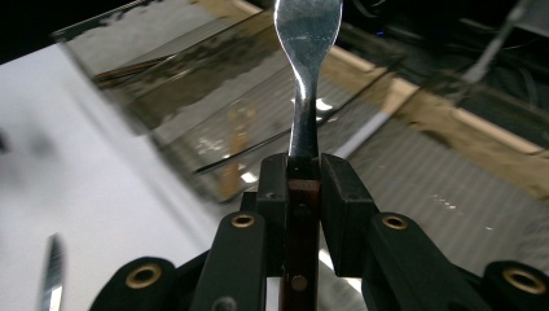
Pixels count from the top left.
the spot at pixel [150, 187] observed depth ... 30.3 centimetres
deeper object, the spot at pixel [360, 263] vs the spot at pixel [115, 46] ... the spot at pixel [115, 46]
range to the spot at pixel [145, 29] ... 43.0 centimetres
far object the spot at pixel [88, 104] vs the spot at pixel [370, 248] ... the spot at pixel [88, 104]
